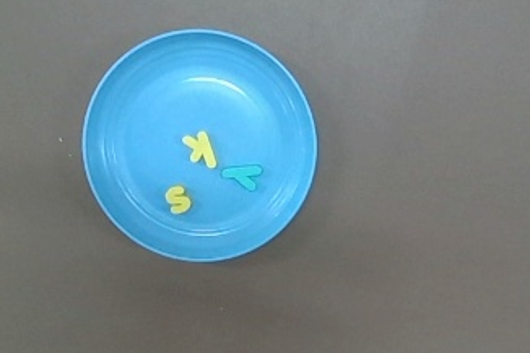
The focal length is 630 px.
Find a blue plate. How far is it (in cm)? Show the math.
Pixel: (187, 83)
Opposite edges: (83, 145), (316, 145)
Size in the image = 316 - 83 = 233 px
True size ~ 19.7 cm
Distance from the camera = focal length * true size / size in the image = 630 * 19.7 / 233 = 53.3 cm
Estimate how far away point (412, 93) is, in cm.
55.8
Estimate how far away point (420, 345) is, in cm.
59.8
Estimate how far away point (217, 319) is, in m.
0.588
